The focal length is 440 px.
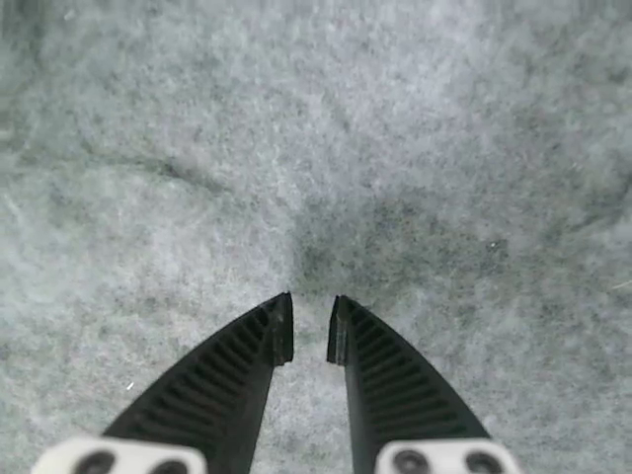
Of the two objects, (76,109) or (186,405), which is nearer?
(186,405)

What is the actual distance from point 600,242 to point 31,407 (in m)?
0.18

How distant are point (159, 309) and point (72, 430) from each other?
0.05 m

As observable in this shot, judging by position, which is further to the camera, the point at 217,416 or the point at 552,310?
the point at 552,310

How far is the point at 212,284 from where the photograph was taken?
0.428ft

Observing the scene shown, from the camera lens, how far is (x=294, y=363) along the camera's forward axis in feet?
0.45

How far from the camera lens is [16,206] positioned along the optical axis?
0.13 meters

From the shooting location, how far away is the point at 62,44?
116mm

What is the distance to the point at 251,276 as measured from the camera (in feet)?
0.42

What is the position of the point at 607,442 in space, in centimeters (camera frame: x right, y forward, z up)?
(8.8, 13.9, -6.4)

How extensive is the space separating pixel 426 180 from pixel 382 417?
2.53 inches

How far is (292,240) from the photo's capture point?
0.13m

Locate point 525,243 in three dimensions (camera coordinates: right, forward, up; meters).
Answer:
(0.056, 0.125, -0.001)

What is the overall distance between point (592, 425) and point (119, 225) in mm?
153

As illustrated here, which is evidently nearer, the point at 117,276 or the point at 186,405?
the point at 186,405

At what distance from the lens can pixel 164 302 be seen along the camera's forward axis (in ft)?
0.43

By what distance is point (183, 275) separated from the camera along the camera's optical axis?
13.0 cm

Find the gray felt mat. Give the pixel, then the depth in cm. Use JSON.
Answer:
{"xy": [395, 148], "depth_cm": 12.0}
